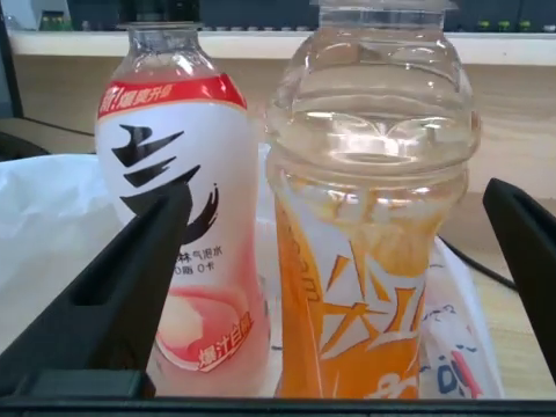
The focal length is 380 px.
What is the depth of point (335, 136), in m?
0.099
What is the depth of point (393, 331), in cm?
12.2
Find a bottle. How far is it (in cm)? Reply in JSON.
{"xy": [372, 116], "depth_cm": 9.8}
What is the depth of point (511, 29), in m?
0.338
